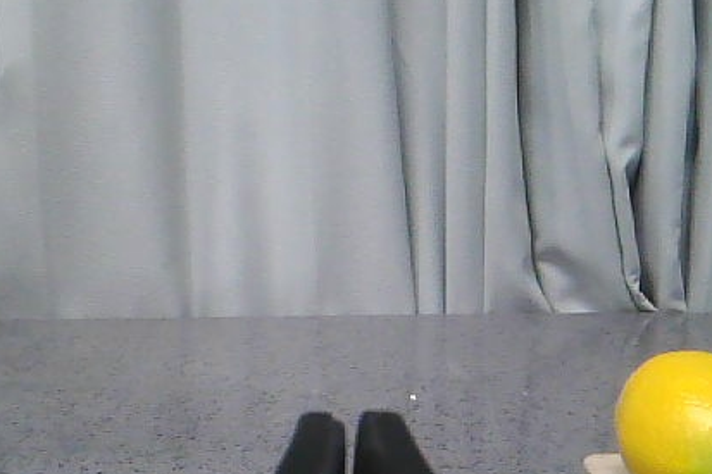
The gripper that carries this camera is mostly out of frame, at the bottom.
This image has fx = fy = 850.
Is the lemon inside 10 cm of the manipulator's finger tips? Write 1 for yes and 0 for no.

0

